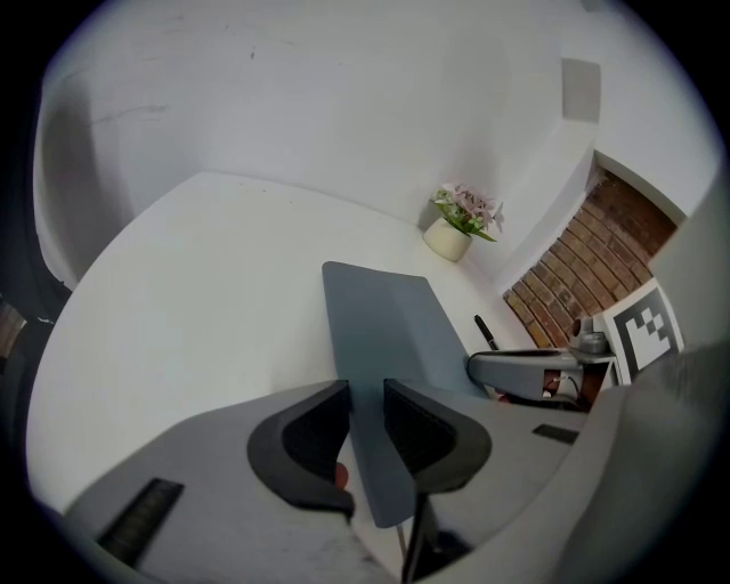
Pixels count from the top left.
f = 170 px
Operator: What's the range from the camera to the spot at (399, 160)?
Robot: 36.2 cm
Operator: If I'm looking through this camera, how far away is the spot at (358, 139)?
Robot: 30.9 cm
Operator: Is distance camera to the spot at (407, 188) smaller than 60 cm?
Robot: Yes
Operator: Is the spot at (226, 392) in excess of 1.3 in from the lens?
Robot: Yes
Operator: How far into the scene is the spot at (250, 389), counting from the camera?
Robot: 8.8 cm
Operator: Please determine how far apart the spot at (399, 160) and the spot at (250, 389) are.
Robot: 50.1 cm
